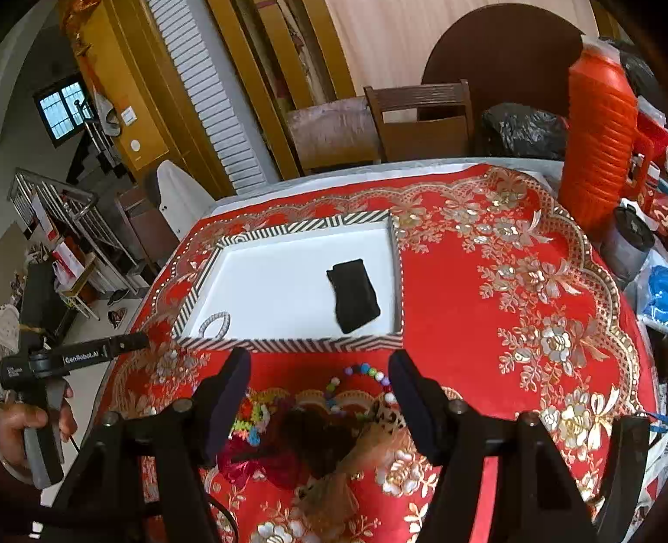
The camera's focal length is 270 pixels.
<question>When you look at this picture and think about how far things are from the camera, which would you say is nearer, point <124, 199> or point <424, 183>?</question>
<answer>Point <424, 183></answer>
<question>Which is the closer of the two, point <300, 204> or point <305, 275>?</question>
<answer>Point <305, 275></answer>
<question>Of the two, point <119, 330> and point <248, 147>, which is closest to the camera?</question>
<answer>Point <248, 147></answer>
<question>Check whether the distance from the camera to point <297, 147> exceeds 2400 mm. (Y/N)</question>
<answer>N</answer>
<question>Estimate the real-world distance between point <297, 147> and point <124, 199>. Report lengths in mm.</question>
<answer>About 859 mm</answer>
